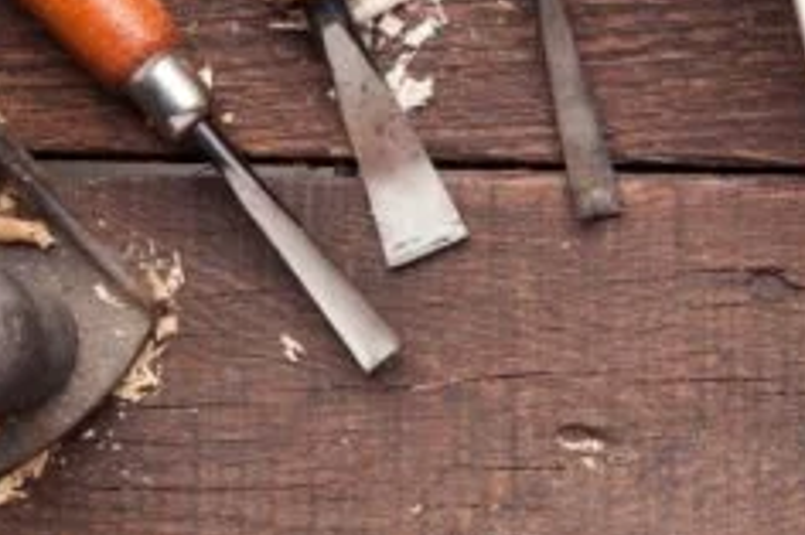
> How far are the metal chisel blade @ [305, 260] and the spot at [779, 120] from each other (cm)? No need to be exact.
9
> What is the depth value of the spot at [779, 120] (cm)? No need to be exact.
55
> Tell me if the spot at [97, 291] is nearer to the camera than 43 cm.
No.
